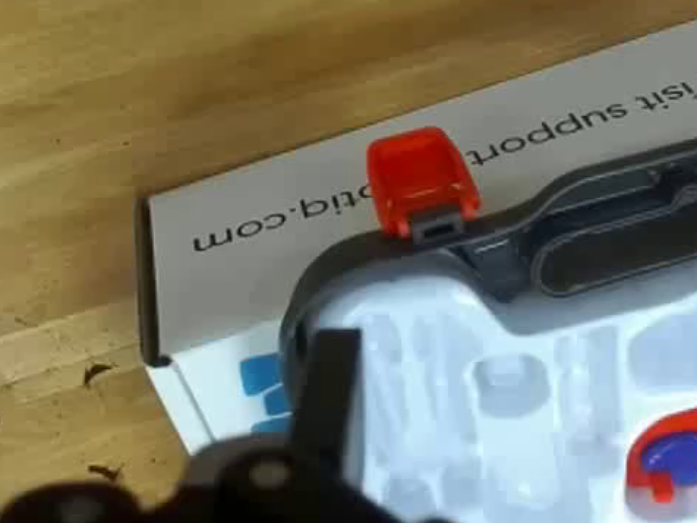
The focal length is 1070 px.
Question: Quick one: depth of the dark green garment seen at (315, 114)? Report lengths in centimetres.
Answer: not in the image

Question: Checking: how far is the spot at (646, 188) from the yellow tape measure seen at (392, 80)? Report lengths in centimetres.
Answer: not found

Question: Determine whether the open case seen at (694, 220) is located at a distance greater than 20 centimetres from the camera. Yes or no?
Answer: yes

